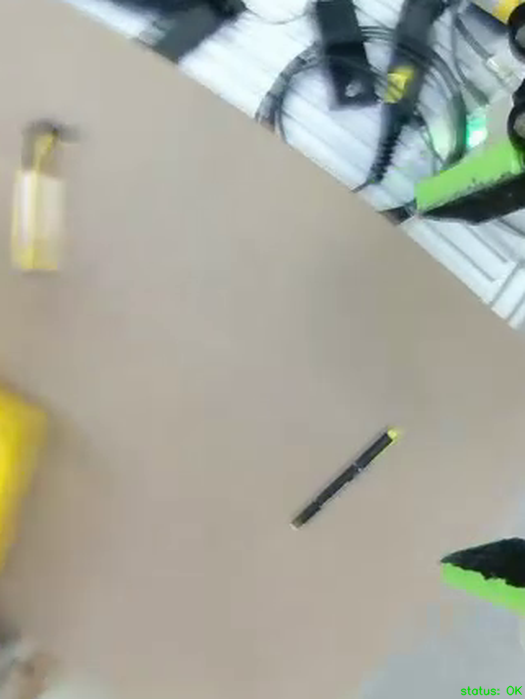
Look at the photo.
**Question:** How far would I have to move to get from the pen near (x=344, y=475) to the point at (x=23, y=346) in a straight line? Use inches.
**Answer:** I'd say 13.0 inches.

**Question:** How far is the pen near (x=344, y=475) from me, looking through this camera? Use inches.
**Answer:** Roughly 21.5 inches.

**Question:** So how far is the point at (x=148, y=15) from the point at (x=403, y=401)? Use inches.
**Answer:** Roughly 21.5 inches.

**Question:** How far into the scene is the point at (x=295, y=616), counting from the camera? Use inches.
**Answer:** Estimated at 22.1 inches.

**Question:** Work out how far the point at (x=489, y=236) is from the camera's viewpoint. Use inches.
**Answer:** Estimated at 26.8 inches.

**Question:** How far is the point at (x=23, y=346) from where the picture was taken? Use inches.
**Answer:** The camera is 21.0 inches from the point at (x=23, y=346).

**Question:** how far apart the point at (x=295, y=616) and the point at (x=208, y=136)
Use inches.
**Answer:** Approximately 18.8 inches.

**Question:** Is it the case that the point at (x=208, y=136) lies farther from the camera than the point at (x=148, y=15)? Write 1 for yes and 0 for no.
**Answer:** 0

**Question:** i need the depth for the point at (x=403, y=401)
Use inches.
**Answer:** Maybe 21.6 inches.

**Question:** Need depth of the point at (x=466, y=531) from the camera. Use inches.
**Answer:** It's 22.2 inches away.

